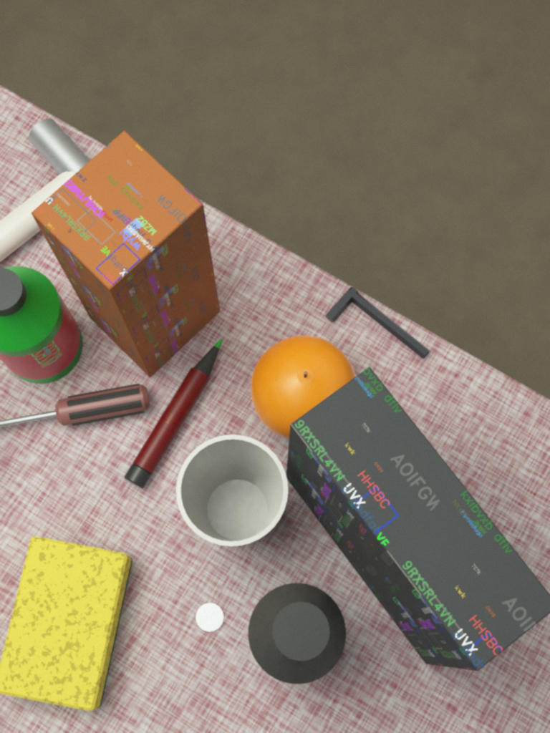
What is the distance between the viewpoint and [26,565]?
0.748m

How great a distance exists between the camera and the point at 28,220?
2.713 ft

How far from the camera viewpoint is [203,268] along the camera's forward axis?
72.0 cm

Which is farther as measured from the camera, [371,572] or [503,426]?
[503,426]

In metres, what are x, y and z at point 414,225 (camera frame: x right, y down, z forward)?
(0.215, -0.217, 1.606)

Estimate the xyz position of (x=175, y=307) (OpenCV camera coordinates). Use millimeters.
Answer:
(-71, -42, 734)

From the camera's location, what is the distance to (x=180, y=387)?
0.801 meters

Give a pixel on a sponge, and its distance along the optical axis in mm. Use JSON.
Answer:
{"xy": [64, 623], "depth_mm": 738}

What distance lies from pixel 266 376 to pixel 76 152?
254mm

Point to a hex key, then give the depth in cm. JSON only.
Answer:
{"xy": [378, 318], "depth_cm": 82.3}

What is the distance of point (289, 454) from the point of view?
693 mm

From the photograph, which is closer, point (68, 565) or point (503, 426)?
point (68, 565)

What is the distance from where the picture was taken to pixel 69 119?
1652mm

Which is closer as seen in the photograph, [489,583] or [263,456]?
[489,583]

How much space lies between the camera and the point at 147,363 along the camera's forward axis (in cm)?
78.3

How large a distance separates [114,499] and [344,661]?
0.692ft

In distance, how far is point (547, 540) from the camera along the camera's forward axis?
0.786 m

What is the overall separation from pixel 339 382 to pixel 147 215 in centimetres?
20.3

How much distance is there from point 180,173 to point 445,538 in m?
1.143
